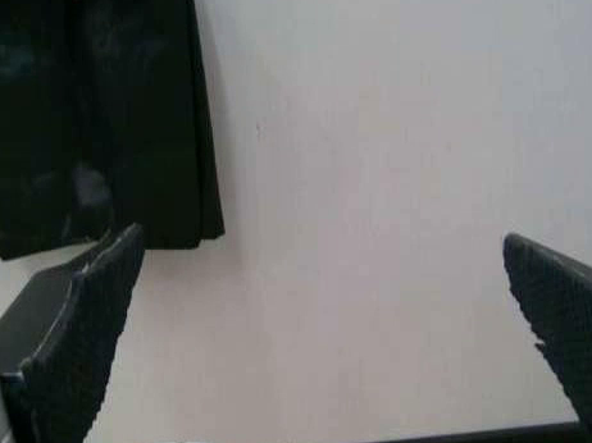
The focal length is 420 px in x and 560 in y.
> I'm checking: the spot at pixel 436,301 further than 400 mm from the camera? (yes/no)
Yes
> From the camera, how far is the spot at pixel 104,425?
Roughly 63.0 cm from the viewpoint.
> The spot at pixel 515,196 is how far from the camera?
Approximately 57.4 cm.
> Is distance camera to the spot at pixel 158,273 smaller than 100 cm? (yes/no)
Yes
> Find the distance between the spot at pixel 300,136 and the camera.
54.0 cm.
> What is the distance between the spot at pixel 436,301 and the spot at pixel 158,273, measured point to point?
Close to 39.7 cm.
